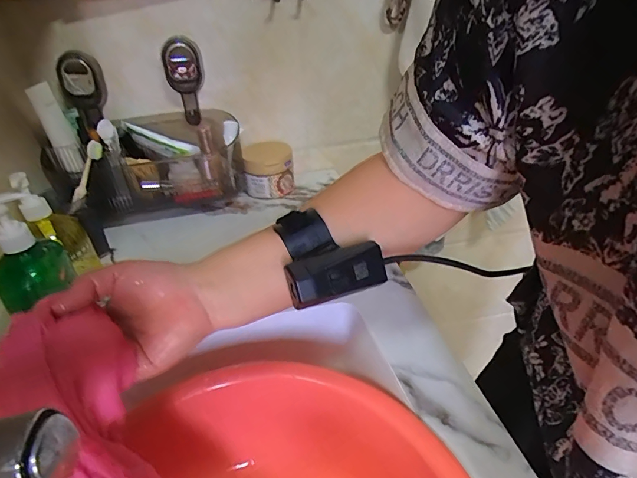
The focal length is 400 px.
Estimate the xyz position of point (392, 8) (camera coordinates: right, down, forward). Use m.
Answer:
(0.121, -0.381, 0.679)

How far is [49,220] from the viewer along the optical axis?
0.51 m

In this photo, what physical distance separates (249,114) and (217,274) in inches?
20.82

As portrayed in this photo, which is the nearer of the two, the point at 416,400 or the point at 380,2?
the point at 416,400

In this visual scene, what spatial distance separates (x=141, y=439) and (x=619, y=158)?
0.45 m

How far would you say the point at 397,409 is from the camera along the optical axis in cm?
37.5

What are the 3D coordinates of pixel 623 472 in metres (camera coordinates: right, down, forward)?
(0.163, 0.126, 0.218)

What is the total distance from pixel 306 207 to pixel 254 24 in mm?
475

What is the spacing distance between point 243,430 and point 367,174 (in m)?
0.30

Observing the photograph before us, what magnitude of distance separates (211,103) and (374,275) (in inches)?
22.00

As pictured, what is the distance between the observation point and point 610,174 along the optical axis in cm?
21.8

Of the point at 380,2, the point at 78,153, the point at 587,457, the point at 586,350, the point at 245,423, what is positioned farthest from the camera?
the point at 380,2

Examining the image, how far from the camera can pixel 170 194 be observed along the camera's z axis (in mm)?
671

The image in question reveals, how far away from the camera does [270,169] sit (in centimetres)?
72.6

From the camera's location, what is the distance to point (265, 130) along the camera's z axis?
0.78 m

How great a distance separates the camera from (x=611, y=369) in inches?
8.15

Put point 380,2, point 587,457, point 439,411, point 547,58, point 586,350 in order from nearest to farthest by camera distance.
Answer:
point 547,58, point 587,457, point 586,350, point 439,411, point 380,2

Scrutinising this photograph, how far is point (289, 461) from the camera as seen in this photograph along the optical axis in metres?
0.42

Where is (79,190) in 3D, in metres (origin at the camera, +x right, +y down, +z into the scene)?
(-0.361, -0.072, 0.583)

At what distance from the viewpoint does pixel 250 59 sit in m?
0.69

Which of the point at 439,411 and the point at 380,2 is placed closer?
the point at 439,411

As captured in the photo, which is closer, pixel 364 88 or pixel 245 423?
pixel 245 423

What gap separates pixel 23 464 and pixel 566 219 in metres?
0.28
